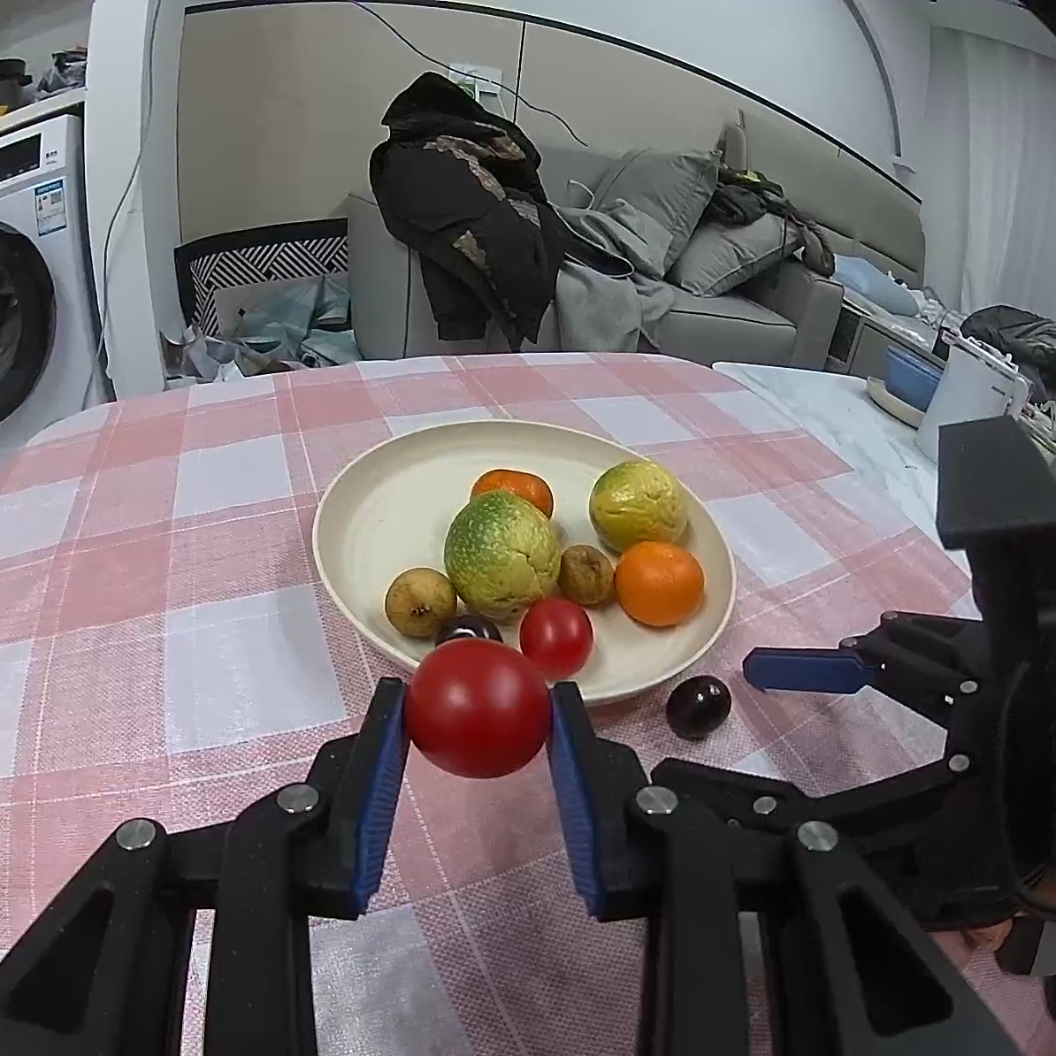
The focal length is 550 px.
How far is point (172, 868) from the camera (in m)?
0.064
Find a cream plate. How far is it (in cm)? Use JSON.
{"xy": [386, 513], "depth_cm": 27.1}
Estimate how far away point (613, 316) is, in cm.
104.2
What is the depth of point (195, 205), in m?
1.177
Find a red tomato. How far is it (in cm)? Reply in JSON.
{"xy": [479, 704], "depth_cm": 10.3}
